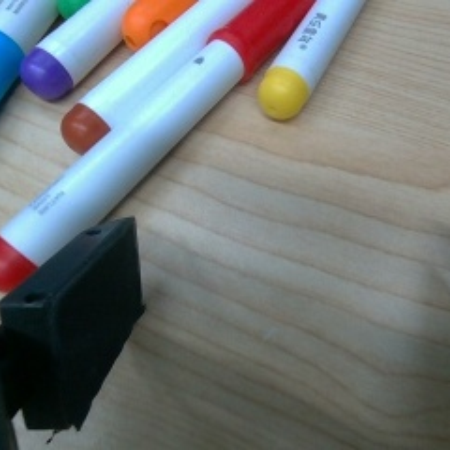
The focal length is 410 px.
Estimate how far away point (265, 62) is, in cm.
13.9
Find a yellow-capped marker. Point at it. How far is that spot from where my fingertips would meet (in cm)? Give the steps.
Where the fingertips would meet: pixel (292, 248), depth ≈ 11.2 cm
Yellow-capped marker: pixel (297, 68), depth ≈ 12.0 cm
Ahead = object depth - fingertip depth = 12.0 - 11.2 = 0.8 cm
Right of the fingertips ≈ 0.2 cm
Down from the fingertips ≈ -5.3 cm
Distance = √(ahead² + right² + down²) = √(0.8² + 0.2² + (-5.3)²) = 5.4 cm
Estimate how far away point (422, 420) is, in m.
0.09
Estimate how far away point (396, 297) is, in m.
0.10
